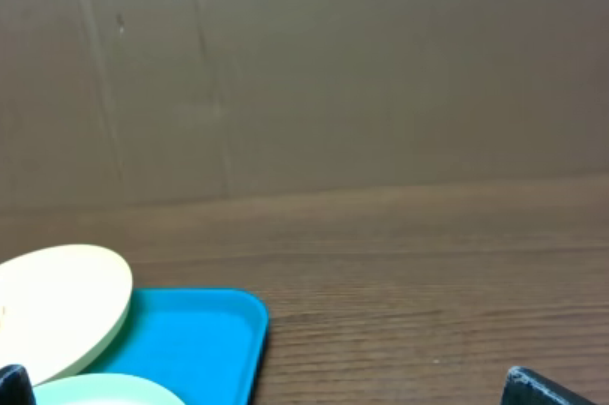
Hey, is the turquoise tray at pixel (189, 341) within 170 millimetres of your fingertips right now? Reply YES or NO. NO
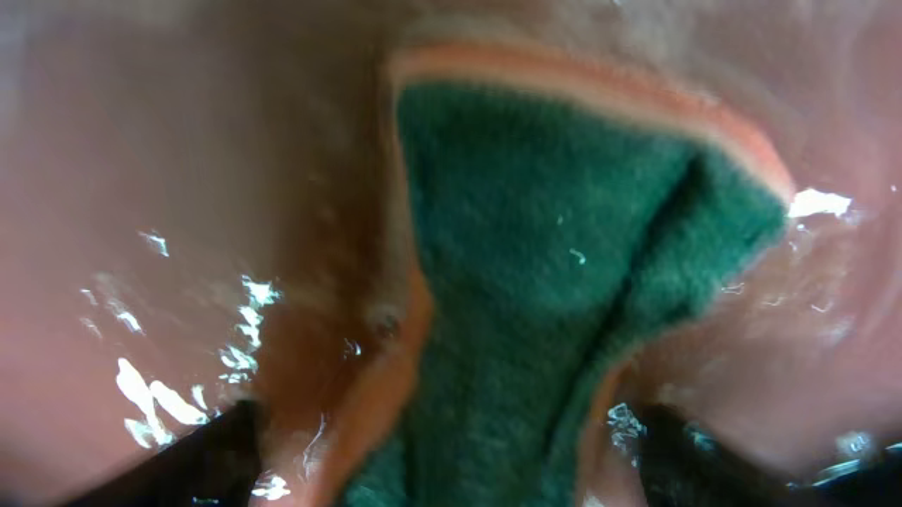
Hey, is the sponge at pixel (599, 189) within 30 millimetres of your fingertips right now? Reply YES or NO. NO
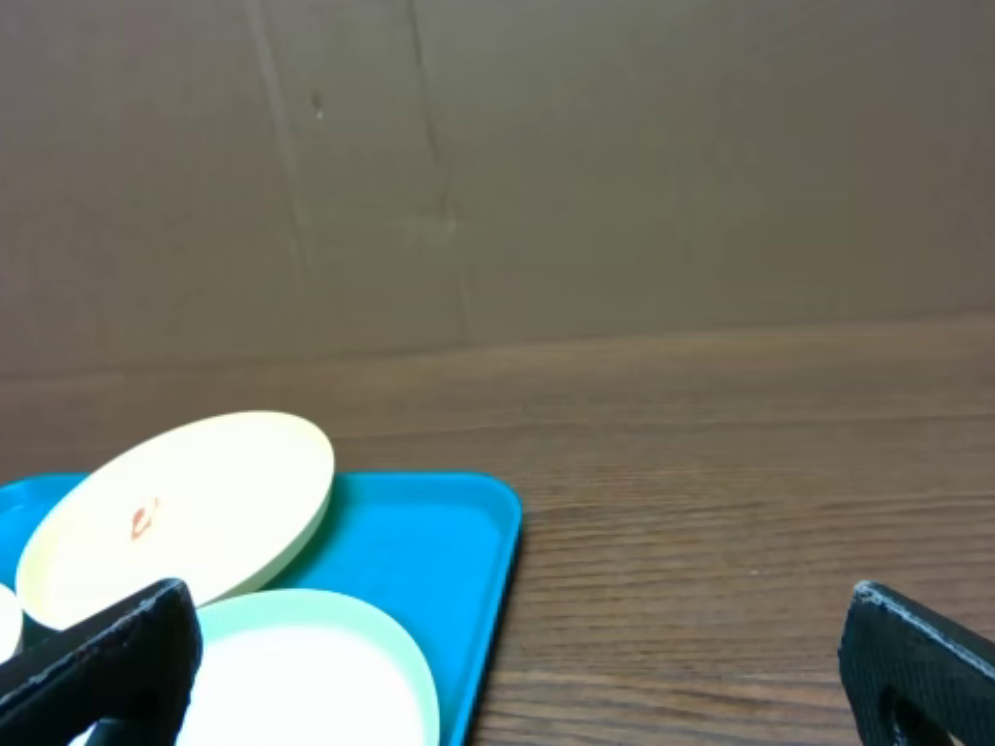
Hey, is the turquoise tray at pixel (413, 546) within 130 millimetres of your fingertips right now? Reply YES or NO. NO
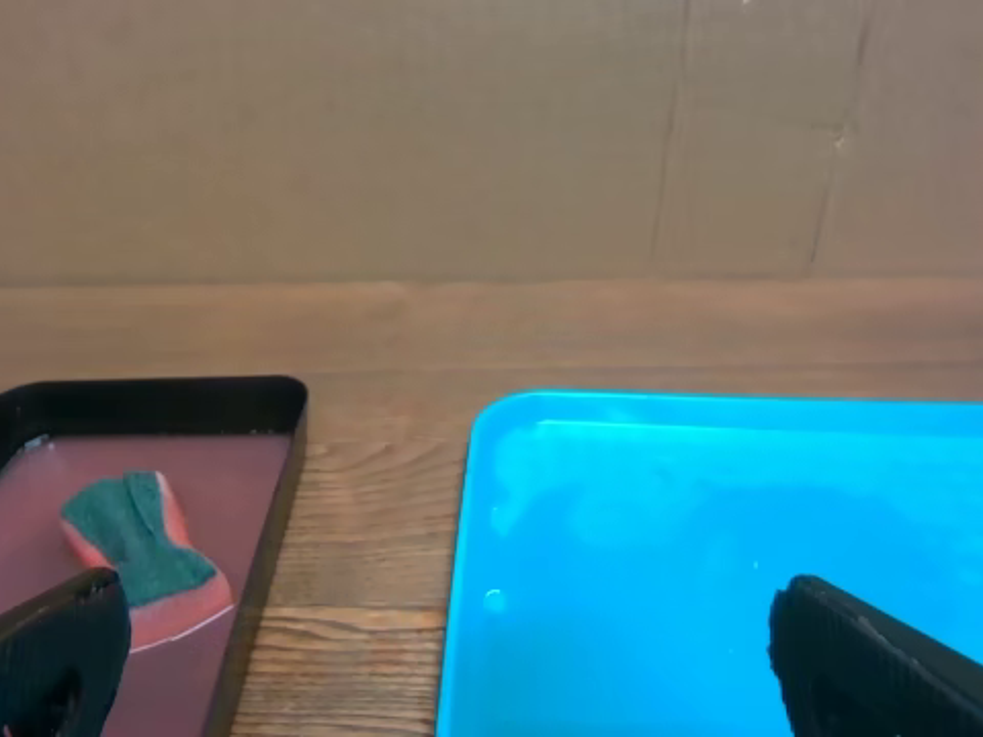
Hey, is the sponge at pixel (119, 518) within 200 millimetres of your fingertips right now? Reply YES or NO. NO
